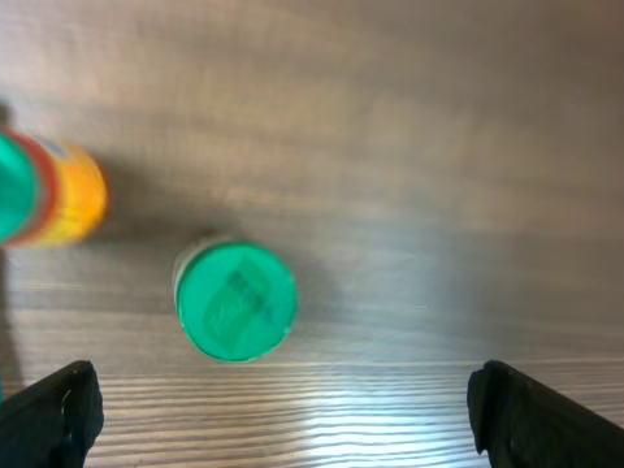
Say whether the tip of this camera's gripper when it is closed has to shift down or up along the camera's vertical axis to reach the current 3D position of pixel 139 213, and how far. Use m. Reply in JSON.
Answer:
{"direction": "up", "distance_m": 0.048}

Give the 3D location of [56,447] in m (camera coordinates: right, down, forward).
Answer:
(-0.050, 0.042, 0.079)

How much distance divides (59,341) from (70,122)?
0.145 m

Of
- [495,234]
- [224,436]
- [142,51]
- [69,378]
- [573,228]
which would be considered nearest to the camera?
[69,378]

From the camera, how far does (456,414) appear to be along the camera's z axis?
38.5 centimetres

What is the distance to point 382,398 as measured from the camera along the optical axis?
0.357 meters

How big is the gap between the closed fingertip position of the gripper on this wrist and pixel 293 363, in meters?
0.243

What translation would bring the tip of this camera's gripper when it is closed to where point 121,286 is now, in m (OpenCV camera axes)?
(-0.125, 0.002, 0.187)

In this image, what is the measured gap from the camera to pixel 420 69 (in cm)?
34.8

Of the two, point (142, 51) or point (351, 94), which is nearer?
point (142, 51)

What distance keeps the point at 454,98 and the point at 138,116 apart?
0.829 ft

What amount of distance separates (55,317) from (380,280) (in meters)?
0.240

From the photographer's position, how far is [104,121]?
0.272 m

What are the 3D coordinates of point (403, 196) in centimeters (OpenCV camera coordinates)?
(7.4, -3.0, 35.1)

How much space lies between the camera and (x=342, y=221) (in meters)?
0.334

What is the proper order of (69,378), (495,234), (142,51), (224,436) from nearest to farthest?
(69,378) < (142,51) < (224,436) < (495,234)

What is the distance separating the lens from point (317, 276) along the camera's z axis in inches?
13.00

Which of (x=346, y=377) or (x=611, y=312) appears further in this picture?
(x=611, y=312)

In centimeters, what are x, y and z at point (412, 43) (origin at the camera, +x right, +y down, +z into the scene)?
(8.1, -15.4, 34.4)

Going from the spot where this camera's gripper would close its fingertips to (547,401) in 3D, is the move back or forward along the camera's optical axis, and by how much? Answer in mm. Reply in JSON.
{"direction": "back", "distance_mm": 20}

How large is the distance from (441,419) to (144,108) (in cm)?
35.3

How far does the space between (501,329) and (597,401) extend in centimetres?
15.4

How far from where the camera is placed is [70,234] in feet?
0.690

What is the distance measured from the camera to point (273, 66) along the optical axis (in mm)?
308

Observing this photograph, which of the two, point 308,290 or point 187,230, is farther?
point 308,290

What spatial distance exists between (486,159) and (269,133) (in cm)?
19.5

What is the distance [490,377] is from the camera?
3.67 inches
